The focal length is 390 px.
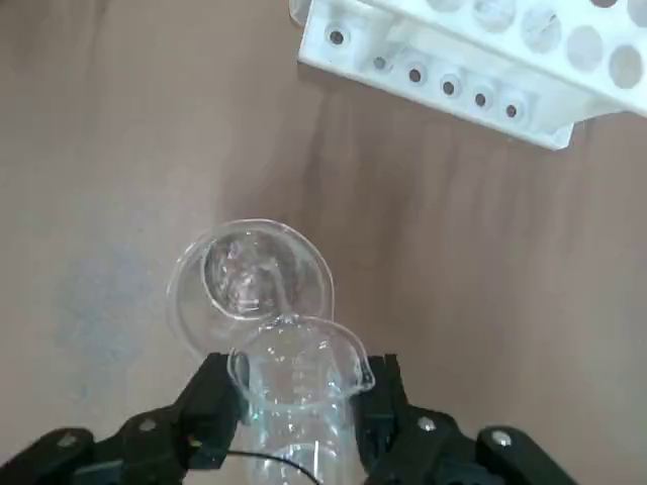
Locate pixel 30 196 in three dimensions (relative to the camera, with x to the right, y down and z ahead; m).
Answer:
(-0.189, -0.032, 0.247)

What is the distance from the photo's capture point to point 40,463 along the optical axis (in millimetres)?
83

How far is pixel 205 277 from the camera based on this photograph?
0.266 m

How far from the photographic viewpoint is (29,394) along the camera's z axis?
257 millimetres

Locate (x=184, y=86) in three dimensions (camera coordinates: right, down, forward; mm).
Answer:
(-95, -107, 259)

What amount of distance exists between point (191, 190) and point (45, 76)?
0.111 m

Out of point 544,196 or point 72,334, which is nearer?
point 72,334

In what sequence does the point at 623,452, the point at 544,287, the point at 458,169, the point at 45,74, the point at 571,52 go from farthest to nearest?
the point at 623,452
the point at 544,287
the point at 458,169
the point at 45,74
the point at 571,52

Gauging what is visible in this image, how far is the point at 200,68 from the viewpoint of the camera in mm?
260

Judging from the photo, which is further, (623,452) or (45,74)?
(623,452)

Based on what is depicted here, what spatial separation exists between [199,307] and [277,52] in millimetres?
185

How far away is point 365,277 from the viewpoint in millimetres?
295

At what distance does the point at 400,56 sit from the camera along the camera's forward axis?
0.908ft

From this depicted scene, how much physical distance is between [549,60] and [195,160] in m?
0.218

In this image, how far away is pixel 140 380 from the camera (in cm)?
27.0

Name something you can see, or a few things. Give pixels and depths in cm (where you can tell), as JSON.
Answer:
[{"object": "cylinder", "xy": [248, 289], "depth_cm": 26.9}, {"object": "clear vessel", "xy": [299, 394]}]

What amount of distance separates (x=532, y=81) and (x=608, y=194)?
0.134 metres

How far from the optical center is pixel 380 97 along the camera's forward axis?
28.5 centimetres
